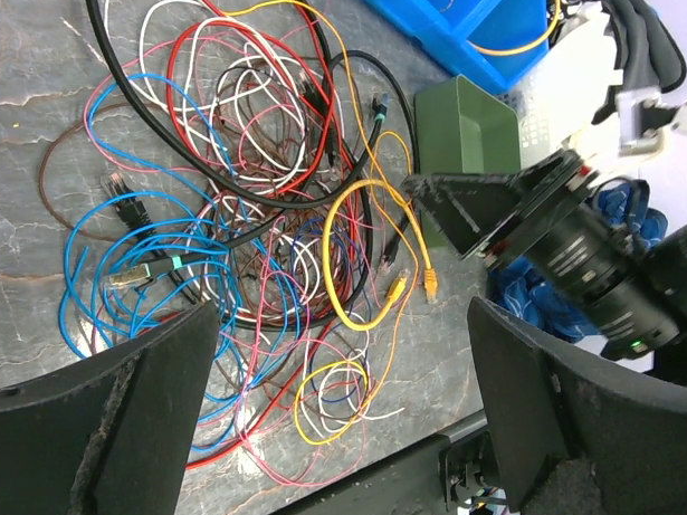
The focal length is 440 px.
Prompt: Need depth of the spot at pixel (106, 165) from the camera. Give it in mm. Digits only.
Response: 265

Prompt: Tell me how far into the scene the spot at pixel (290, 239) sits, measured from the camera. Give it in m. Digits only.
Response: 0.349

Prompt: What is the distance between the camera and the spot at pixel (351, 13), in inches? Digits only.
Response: 17.8

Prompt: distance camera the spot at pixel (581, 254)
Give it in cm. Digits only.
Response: 29.8

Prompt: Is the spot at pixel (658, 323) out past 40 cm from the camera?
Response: No.

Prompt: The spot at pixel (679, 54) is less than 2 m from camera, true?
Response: Yes.

